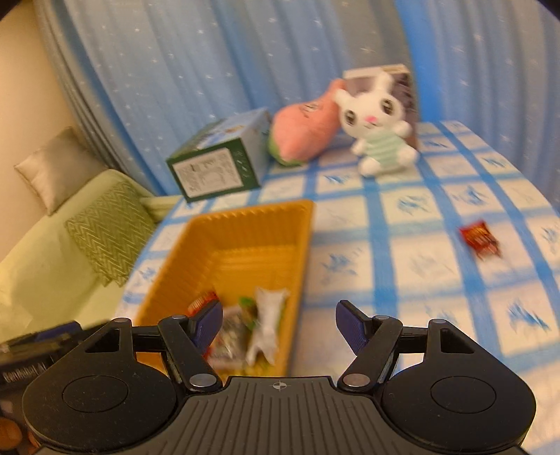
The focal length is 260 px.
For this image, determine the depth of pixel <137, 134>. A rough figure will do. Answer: approximately 1109mm
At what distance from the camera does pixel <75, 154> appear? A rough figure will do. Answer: approximately 1055mm
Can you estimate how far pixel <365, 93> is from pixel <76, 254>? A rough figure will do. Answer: approximately 1328mm
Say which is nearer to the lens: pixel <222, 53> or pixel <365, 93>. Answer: pixel <365, 93>
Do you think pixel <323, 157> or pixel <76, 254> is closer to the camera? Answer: pixel <323, 157>
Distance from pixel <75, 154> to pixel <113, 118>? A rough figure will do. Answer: approximately 302mm
